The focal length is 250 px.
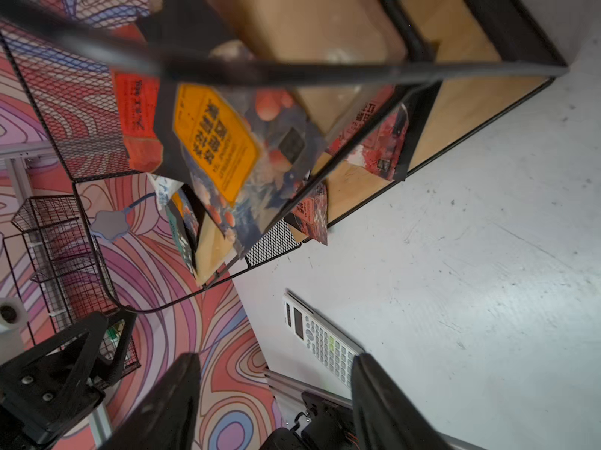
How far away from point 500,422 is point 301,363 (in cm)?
34.3

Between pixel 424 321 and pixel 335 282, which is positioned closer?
pixel 424 321

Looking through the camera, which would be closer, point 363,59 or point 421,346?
point 363,59

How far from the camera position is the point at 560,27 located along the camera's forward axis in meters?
0.15

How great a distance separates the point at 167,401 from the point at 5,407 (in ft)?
0.84

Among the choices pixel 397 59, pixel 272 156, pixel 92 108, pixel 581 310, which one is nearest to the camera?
pixel 397 59

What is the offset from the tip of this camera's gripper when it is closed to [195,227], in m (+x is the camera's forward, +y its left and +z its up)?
(0.109, 0.081, 0.049)

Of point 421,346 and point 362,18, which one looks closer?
point 362,18

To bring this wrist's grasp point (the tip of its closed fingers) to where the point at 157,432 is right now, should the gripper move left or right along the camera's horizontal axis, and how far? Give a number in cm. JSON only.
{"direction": "left", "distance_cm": 2.7}

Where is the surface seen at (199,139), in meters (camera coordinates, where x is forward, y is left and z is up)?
(0.112, 0.047, 0.036)

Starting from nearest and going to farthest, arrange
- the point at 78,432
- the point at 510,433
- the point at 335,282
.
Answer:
the point at 510,433 < the point at 335,282 < the point at 78,432

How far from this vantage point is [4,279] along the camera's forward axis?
1.650ft

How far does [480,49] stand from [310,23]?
14.5 cm

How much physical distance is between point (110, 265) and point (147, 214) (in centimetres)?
15.5

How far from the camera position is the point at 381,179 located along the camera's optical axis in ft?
0.80

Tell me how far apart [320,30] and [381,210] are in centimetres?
21.3

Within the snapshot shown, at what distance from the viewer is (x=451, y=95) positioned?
183mm

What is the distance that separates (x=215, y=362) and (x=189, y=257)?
54.2 cm

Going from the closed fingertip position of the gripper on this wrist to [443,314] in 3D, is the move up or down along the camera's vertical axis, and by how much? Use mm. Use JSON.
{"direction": "down", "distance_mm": 29}

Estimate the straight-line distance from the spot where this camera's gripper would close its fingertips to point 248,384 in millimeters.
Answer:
19

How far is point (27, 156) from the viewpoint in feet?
1.85

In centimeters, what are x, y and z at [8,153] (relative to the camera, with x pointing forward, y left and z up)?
(54.5, 69.2, 15.7)

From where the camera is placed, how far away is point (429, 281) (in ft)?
0.83

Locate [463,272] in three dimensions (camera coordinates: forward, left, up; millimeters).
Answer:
(227, -139, -38)

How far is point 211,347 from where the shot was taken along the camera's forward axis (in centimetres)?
67.8

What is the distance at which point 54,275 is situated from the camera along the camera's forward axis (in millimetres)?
521

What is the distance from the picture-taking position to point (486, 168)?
193 millimetres
